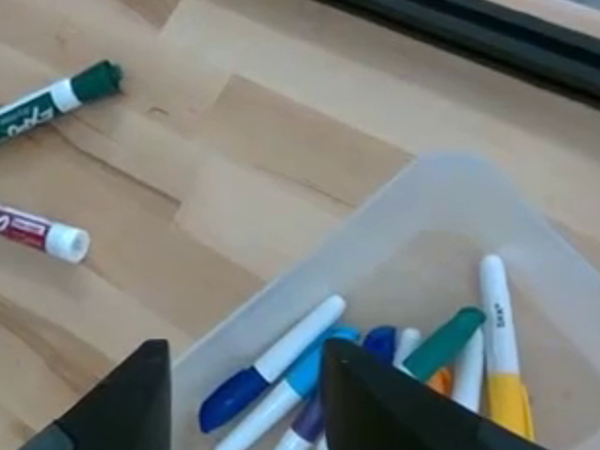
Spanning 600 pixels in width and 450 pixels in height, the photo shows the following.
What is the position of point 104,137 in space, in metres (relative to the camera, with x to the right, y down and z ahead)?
(-0.111, -0.050, 0.350)

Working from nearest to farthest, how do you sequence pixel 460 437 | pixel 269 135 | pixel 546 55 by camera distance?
pixel 460 437
pixel 546 55
pixel 269 135

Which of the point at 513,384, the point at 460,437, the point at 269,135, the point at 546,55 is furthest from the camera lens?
the point at 269,135

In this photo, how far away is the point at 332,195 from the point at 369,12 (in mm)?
97

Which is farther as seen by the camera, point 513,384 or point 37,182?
point 37,182

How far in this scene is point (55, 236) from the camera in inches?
12.58

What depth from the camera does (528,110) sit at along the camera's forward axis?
0.309 metres

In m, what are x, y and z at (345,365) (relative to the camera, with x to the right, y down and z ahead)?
(0.006, 0.021, 0.095)

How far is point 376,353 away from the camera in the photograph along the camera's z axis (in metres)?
0.281

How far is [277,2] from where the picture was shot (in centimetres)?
35.0

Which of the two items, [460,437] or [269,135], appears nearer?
[460,437]

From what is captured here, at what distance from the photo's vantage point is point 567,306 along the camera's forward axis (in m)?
0.284

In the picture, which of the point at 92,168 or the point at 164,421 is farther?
the point at 92,168

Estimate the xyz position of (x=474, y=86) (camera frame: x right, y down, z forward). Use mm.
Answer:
(79, -64, 317)

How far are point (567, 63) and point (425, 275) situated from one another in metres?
0.109

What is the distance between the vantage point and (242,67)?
0.344m

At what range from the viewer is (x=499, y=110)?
1.022 ft

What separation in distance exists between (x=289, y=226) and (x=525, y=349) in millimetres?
117

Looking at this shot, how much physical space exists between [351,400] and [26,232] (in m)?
0.282

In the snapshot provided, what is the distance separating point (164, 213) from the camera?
33.1cm

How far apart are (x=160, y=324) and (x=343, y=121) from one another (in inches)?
5.38

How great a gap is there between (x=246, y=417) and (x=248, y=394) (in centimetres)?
1.1

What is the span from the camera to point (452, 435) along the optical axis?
0.073 metres
